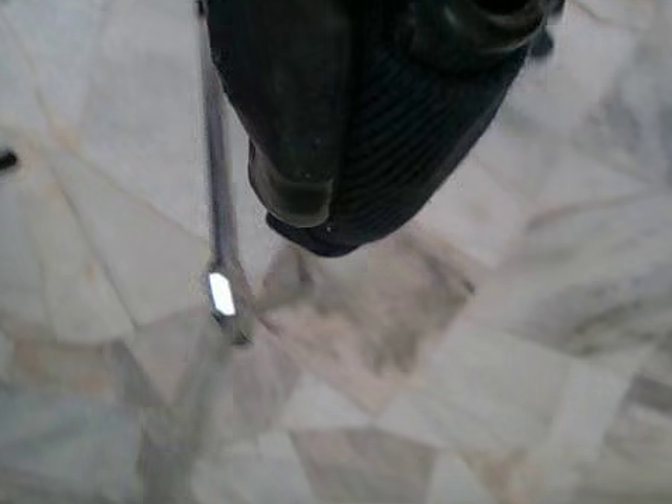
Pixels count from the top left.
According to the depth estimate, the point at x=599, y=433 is 41.3 in from the camera.
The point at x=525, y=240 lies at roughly 32.6 in from the camera.
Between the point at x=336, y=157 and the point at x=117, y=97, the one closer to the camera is the point at x=336, y=157.
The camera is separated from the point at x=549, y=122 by 28.8 in.
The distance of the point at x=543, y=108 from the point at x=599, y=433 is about 25.8 in.
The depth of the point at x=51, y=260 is 33.7 in.
